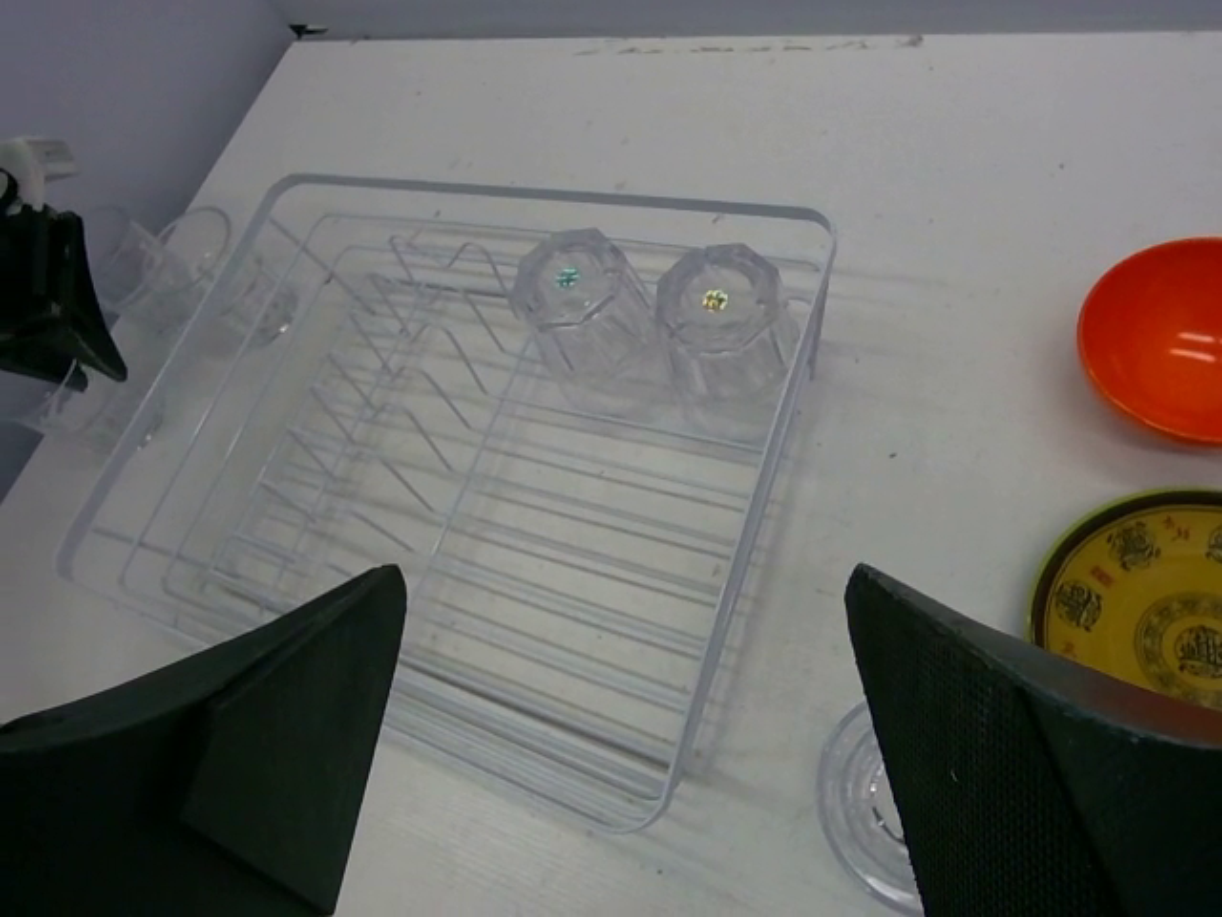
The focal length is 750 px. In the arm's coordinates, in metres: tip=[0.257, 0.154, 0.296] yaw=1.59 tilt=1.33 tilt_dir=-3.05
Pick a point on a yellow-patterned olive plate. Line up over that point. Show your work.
Yellow-patterned olive plate: pixel (1146, 602)
Spot straight below the gripper: (791, 721)
Gap right in the picture ≈ 0.173 m
Gap up in the picture ≈ 0.046 m
Picture right, in the arm's axes = (cos(yaw), sin(yaw)) = (cos(1.59), sin(1.59)) = (-0.019, 1.000)
Picture up, in the arm's axes = (-sin(yaw), cos(yaw)) = (-1.000, -0.019)
Move = gap right × picture right + gap up × picture up = 0.173 × (-0.019, 1.000) + 0.046 × (-1.000, -0.019) = (-0.049, 0.172) m
Target = tip + move = (0.257, 0.154) + (-0.049, 0.172) = (0.208, 0.326) m
Distance to move = √((-0.049)² + 0.172²) = 0.179 m
Lined up before moving (within 0.02 m)? 0.179 ≥ 0.02, so no
